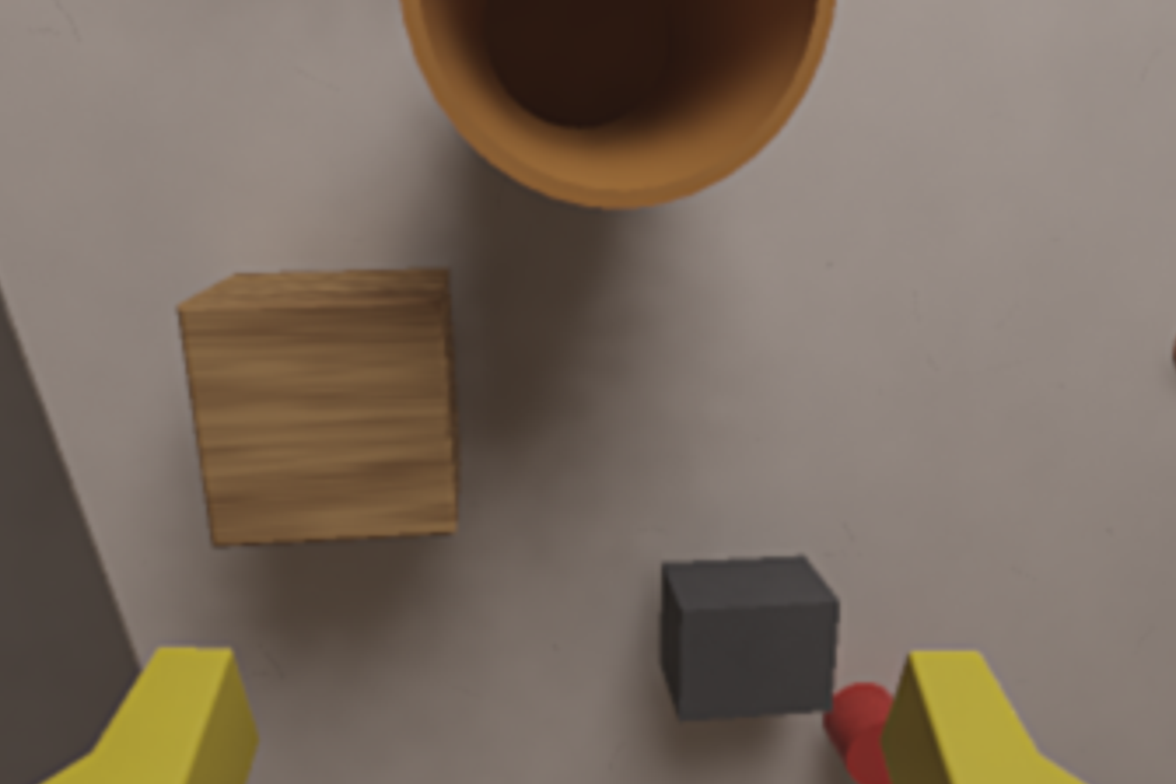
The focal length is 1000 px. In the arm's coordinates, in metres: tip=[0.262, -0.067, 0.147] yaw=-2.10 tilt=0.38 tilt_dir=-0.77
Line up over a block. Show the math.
Block: pixel (323, 404)
Going straight down, the gripper lands at: (521, 384)
Error right in the picture ≈ -0.042 m
Error up in the picture ≈ 0.008 m (measured parallel to the ground, though from here the point appears below the landing spot)
Picture right, in the arm's axes = (cos(yaw), sin(yaw)) = (cos(-2.10), sin(-2.10)) = (-0.505, -0.863)
Picture up, in the arm's axes = (-sin(yaw), cos(yaw)) = (0.863, -0.505)
Move = error right × picture right + error up × picture up = -0.042 × (-0.505, -0.863) + 0.008 × (0.863, -0.505) = (0.028, 0.032) m
Target = tip + move = (0.262, -0.067) + (0.028, 0.032) = (0.290, -0.035) m
Length of the move = √(0.028² + 0.032²) = 0.043 m
Lined up already (within 0.02 m)? 0.043 ≥ 0.02, so no
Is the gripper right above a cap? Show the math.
Cap: pixel (859, 733)
Going straight down, the gripper lands at: (521, 384)
Error right in the picture ≈ 0.092 m
Error up in the picture ≈ -0.097 m
Picture right, in the arm's axes = (cos(yaw), sin(yaw)) = (cos(-2.10), sin(-2.10)) = (-0.505, -0.863)
Picture up, in the arm's axes = (-sin(yaw), cos(yaw)) = (0.863, -0.505)
Move = error right × picture right + error up × picture up = 0.092 × (-0.505, -0.863) + (-0.097) × (0.863, -0.505) = (-0.130, -0.030) m
Target = tip + move = (0.262, -0.067) + (-0.130, -0.030) = (0.132, -0.097) m
Length of the move = √((-0.130)² + (-0.030)²) = 0.133 m
Lined up (within 0.02 m)? 0.133 ≥ 0.02, so no
